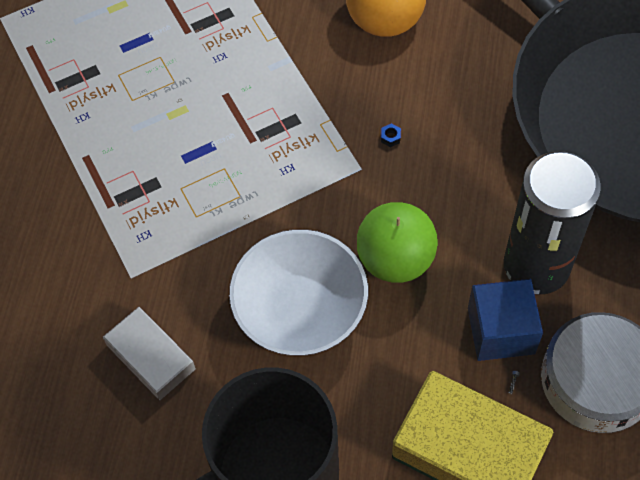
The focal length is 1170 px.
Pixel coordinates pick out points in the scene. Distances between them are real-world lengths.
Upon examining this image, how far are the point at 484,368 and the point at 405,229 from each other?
0.122 m

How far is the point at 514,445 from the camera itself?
82.4 cm

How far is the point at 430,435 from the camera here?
32.64 inches

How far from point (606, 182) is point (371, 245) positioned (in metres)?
0.214

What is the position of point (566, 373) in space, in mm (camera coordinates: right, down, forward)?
(179, 97, 849)

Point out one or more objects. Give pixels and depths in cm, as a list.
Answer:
- can (551, 220): 80.9 cm
- block (149, 353): 88.3 cm

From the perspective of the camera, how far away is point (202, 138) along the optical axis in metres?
0.993

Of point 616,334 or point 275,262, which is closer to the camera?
point 616,334

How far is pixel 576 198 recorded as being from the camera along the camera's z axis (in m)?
0.803

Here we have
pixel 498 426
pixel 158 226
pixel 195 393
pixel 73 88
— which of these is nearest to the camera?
pixel 498 426

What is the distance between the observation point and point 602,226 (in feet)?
3.097

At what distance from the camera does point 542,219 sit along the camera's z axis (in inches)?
31.99

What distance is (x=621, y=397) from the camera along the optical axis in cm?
84.0

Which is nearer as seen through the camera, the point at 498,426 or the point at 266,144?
the point at 498,426

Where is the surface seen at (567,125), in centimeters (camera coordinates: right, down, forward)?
(20.8, -9.6, 98.5)

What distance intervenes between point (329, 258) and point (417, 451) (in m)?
0.176

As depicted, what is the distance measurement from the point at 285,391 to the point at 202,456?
0.094 m

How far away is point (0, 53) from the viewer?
1041 mm
